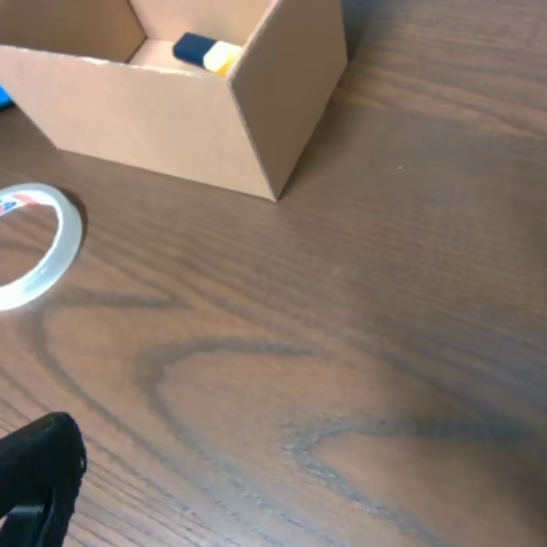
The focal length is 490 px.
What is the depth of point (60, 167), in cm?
36.8
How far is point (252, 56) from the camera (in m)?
0.25
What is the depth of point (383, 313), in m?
0.27
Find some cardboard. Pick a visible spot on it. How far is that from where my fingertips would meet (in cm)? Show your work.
Where the fingertips would meet: pixel (318, 452), depth ≈ 9.5 cm
Cardboard: pixel (129, 107), depth ≈ 28.3 cm
Ahead = object depth - fingertip depth = 28.3 - 9.5 = 18.8 cm
Right of the fingertips ≈ -10.9 cm
Down from the fingertips ≈ -13.0 cm
Straight-line distance = √(ahead² + right² + down²) = √(18.8² + (-10.9)² + (-13.0)²) = 25.3 cm
